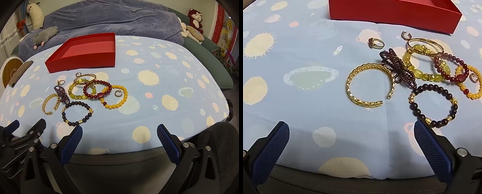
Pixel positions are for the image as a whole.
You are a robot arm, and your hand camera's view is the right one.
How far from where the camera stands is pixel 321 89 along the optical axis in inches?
7.06

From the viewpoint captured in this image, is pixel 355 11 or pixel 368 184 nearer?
pixel 368 184

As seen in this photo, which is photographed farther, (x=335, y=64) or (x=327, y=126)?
(x=335, y=64)

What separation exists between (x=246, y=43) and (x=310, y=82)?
0.174m

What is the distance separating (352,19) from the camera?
0.786ft

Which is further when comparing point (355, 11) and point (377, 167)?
point (355, 11)

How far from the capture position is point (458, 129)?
0.522 ft

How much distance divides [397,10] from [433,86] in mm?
137

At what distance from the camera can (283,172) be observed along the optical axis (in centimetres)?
12.6

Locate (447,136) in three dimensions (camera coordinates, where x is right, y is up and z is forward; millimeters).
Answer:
(99, -49, 154)

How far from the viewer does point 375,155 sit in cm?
14.4

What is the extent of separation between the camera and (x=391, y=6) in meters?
0.212

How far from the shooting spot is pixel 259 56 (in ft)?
0.653

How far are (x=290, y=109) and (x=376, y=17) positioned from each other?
198mm

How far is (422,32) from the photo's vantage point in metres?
0.244

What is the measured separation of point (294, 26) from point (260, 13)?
0.446ft

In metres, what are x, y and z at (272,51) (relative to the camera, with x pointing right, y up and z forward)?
(-0.144, 0.070, 0.205)
